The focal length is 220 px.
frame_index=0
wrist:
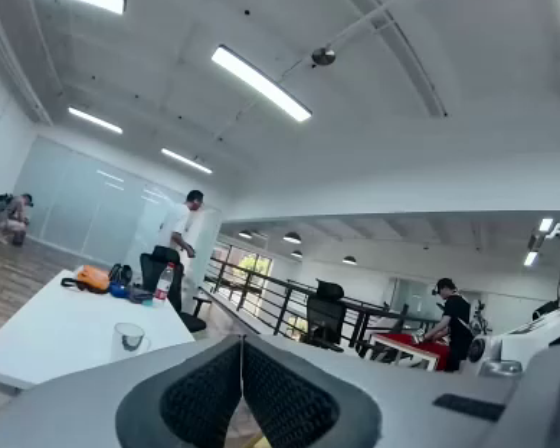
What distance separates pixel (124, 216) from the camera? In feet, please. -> About 14.8 feet.
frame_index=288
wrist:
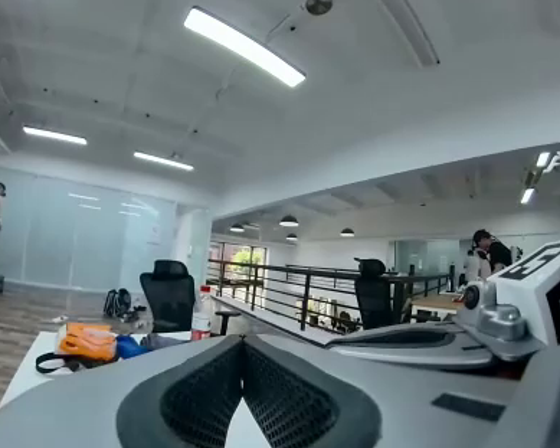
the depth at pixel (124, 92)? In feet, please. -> Estimated at 9.8 feet.
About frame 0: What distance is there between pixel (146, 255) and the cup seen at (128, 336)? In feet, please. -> About 6.0 feet apart.
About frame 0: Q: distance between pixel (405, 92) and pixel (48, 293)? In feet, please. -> About 12.1 feet.
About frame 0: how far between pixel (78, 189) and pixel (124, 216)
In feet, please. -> Just about 4.4 feet.
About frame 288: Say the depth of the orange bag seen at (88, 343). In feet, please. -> The camera is 1.2 feet from the orange bag seen at (88, 343).
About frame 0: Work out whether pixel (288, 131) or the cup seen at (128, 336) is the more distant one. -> That would be pixel (288, 131).
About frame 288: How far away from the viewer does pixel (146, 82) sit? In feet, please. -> Approximately 9.4 feet.
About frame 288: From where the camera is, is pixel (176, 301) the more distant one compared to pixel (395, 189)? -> no
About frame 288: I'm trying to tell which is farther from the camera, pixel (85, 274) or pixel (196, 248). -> Pixel (196, 248).
